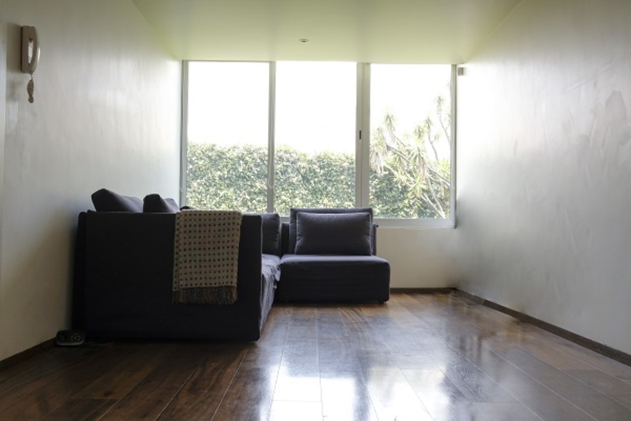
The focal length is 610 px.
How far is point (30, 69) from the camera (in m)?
2.951
